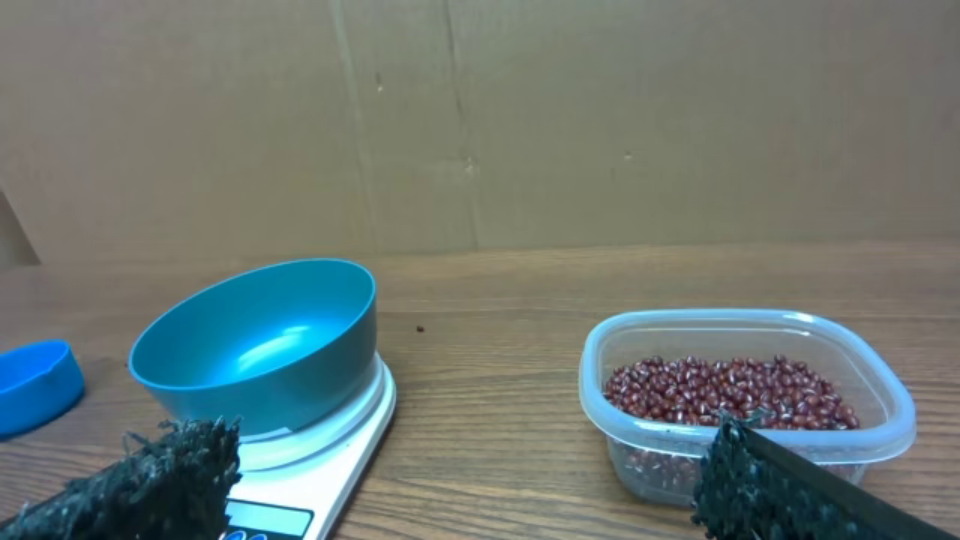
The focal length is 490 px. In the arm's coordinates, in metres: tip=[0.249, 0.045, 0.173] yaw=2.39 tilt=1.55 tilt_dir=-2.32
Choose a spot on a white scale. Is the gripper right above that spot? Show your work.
White scale: at (305, 464)
Going straight down, the gripper lands: below the picture
Offset right in the picture ≈ -0.133 m
Offset up in the picture ≈ 0.157 m
Picture right, in the arm's axes = (cos(yaw), sin(yaw)) = (cos(2.39), sin(2.39)) = (-0.731, 0.683)
Picture up, in the arm's axes = (-sin(yaw), cos(yaw)) = (-0.683, -0.731)
Move = offset right * picture right + offset up * picture up = -0.133 * (-0.731, 0.683) + 0.157 * (-0.683, -0.731) = (-0.010, -0.206) m
Target = tip + move = (0.249, 0.045) + (-0.010, -0.206) = (0.239, -0.161) m
Distance to move = sqrt((-0.010)^2 + (-0.206)^2) = 0.206 m
Lined up (within 0.02 m)? 0.206 >= 0.02, so no
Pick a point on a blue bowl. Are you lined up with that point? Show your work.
Blue bowl: at (258, 350)
Going straight down, the gripper lands: below the picture
Offset right in the picture ≈ -0.202 m
Offset up in the picture ≈ 0.264 m
Picture right, in the arm's axes = (cos(yaw), sin(yaw)) = (cos(2.39), sin(2.39)) = (-0.731, 0.683)
Picture up, in the arm's axes = (-sin(yaw), cos(yaw)) = (-0.683, -0.731)
Move = offset right * picture right + offset up * picture up = -0.202 * (-0.731, 0.683) + 0.264 * (-0.683, -0.731) = (-0.033, -0.331) m
Target = tip + move = (0.249, 0.045) + (-0.033, -0.331) = (0.216, -0.286) m
Distance to move = sqrt((-0.033)^2 + (-0.331)^2) = 0.333 m
Lined up (within 0.02 m)? 0.333 >= 0.02, so no
